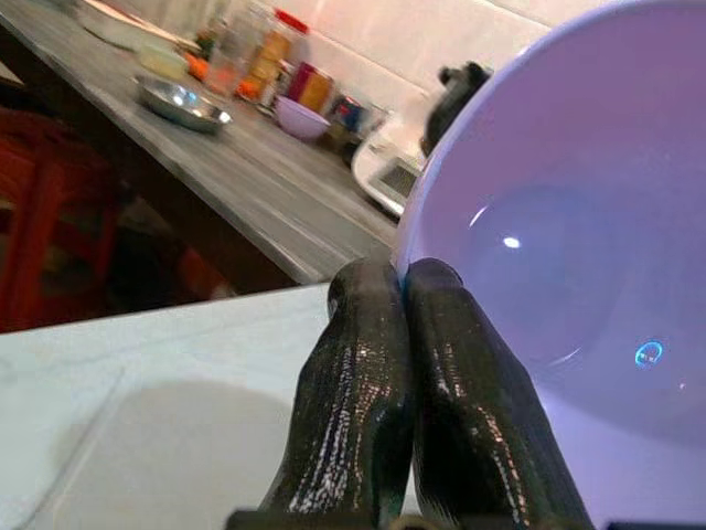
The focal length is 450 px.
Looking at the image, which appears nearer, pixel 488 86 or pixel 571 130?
pixel 488 86

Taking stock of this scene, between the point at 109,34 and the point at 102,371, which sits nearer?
the point at 102,371

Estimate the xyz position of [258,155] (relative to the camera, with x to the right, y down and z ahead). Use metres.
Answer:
(-0.161, -0.175, 0.761)

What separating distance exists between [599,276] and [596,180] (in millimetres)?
33

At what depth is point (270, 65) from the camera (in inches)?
48.07

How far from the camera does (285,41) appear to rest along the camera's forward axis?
1208mm

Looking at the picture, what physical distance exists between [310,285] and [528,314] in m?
0.30

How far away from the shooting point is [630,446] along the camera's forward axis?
150 millimetres

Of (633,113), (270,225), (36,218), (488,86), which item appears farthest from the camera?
(36,218)

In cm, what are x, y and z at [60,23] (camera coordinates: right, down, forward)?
(-58.7, -46.8, 89.5)

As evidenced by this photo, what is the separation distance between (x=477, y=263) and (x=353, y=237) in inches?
18.70

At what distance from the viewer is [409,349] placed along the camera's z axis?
0.07 metres

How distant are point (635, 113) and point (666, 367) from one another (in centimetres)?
8.7

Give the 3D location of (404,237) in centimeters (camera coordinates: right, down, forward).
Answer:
(1.1, -0.4, 9.5)

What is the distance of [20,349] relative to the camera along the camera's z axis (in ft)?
0.67

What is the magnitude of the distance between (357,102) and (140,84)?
611mm

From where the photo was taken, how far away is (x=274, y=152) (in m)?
0.83

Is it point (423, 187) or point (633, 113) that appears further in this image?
point (633, 113)

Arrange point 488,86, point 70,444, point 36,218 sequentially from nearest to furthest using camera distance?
point 488,86
point 70,444
point 36,218

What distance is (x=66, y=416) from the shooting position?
187mm

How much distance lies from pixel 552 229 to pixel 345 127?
1.05m

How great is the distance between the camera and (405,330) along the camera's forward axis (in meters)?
0.07

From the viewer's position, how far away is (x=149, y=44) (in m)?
0.91
